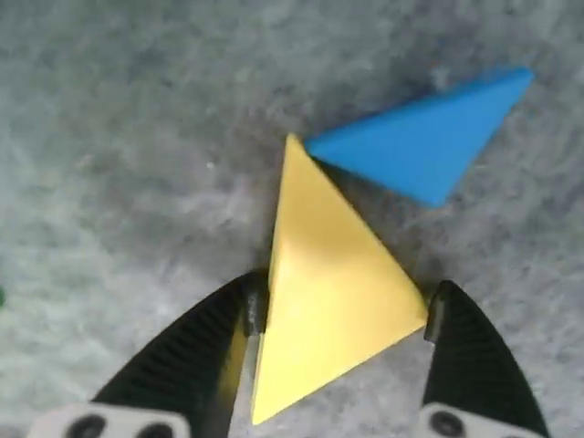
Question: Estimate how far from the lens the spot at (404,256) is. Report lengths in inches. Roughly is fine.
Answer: It's 4 inches away.

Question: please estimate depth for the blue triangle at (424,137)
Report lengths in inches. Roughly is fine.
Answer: The camera is 3 inches from the blue triangle at (424,137).

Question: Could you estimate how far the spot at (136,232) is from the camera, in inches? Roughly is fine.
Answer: The depth is 4 inches.

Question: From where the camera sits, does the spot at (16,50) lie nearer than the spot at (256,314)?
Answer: Yes

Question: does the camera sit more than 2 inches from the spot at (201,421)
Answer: Yes

